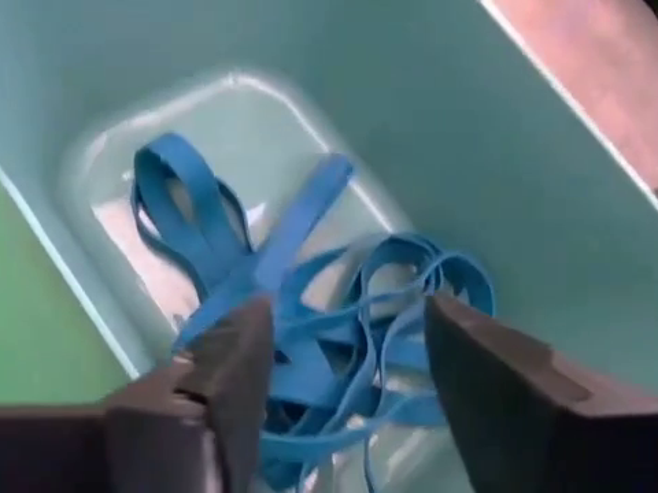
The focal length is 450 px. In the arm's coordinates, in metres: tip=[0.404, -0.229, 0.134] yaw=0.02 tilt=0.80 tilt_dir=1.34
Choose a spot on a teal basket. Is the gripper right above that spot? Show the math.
Teal basket: pixel (521, 178)
Spot straight below the gripper: (259, 380)
Gap right in the picture ≈ 0.110 m
Gap up in the picture ≈ 0.088 m
Picture right, in the arm's axes = (cos(yaw), sin(yaw)) = (cos(0.02), sin(0.02)) = (1.000, 0.020)
Picture up, in the arm's axes = (-sin(yaw), cos(yaw)) = (-0.020, 1.000)
Move = gap right × picture right + gap up × picture up = 0.110 × (1.000, 0.020) + 0.088 × (-0.020, 1.000) = (0.108, 0.090) m
New position = tip + move = (0.404, -0.229) + (0.108, 0.090) = (0.512, -0.139) m
Distance to move = √(0.108² + 0.090²) = 0.141 m
Lined up (within 0.02 m)? 0.141 ≥ 0.02, so no
